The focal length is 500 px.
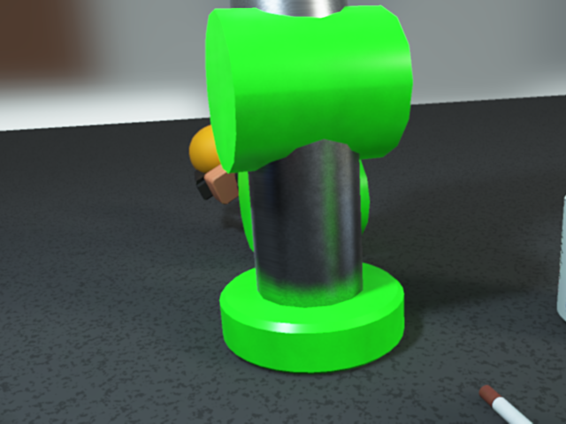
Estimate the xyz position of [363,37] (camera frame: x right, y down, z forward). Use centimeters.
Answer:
(4.8, -10.6, 30.3)

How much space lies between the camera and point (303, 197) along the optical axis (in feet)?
1.05

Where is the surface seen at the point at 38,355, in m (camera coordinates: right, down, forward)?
(-0.180, 0.106, 0.368)

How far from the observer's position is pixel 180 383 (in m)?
0.32

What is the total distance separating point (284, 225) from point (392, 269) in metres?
0.20

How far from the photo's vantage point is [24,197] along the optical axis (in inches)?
40.71

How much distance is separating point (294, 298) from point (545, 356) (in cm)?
16.7

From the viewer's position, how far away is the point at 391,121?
1.037ft

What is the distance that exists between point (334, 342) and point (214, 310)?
14.6cm

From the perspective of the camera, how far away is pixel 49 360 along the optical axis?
359mm

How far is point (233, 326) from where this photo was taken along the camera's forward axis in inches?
13.34

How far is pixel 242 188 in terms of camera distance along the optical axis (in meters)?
0.54

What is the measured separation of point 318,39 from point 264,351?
19.7 cm

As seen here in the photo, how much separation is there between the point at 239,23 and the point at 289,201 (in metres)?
0.11

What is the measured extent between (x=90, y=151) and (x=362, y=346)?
73.41 inches

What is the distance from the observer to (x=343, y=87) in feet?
0.97

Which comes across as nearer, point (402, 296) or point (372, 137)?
point (372, 137)

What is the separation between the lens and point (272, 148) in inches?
12.08

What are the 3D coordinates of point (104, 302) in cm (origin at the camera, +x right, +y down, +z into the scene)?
(-16.4, 8.3, 45.8)
